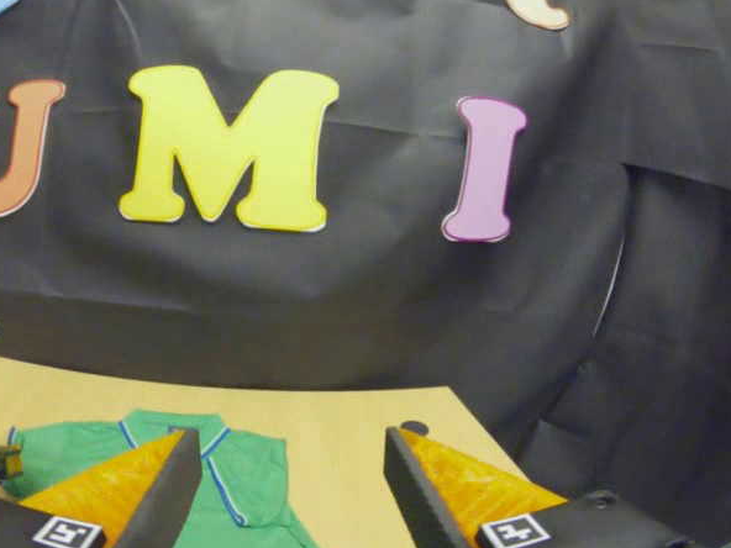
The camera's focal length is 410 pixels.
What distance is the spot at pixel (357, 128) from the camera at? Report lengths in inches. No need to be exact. 25 in.
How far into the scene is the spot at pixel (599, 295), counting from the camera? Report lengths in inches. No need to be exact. 32 in.
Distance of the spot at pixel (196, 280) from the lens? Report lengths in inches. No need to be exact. 24 in.
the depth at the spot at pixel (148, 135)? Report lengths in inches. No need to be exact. 22 in.
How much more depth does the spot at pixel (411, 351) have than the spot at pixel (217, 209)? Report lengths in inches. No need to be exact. 6 in.
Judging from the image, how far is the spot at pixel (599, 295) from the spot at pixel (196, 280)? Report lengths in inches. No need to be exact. 34 in.
